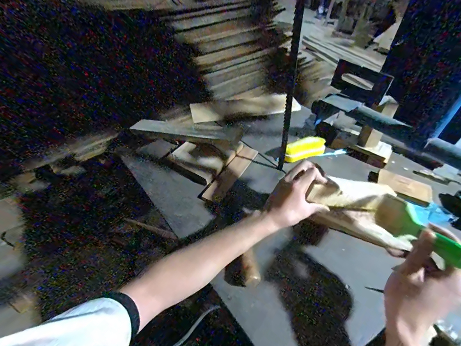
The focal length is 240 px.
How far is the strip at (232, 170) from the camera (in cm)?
62.7
